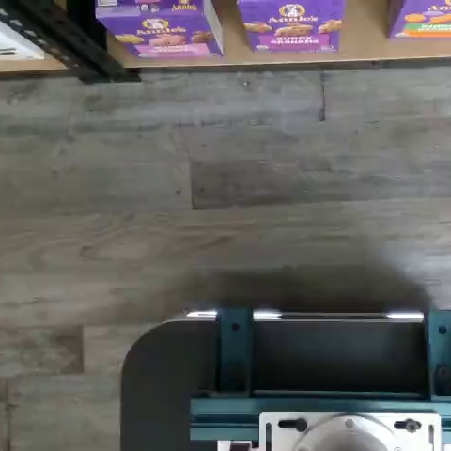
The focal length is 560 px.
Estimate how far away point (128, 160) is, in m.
0.996
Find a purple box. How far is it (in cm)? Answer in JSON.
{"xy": [162, 28], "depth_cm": 77.1}
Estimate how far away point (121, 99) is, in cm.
99.8
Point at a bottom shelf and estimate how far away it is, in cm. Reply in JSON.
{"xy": [364, 48], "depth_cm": 92.1}
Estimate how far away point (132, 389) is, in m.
0.663
